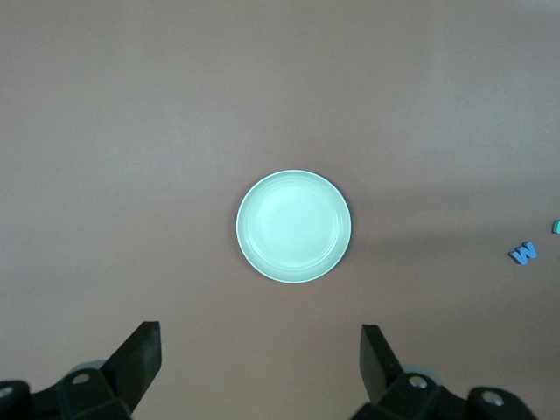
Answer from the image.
### Would pulling the blue zigzag letter to the right bring it closer to the centre of the photo?
no

### If a pan meant to centre the blue zigzag letter went the right way but far too far, which edge of the view would the blue zigzag letter drift toward, left or right?
left

